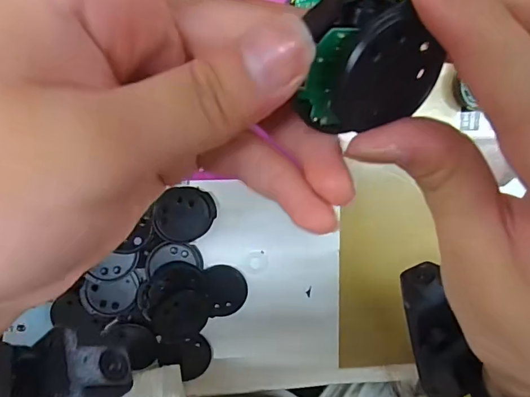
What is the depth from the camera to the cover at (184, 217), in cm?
23.8
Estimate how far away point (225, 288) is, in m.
0.242
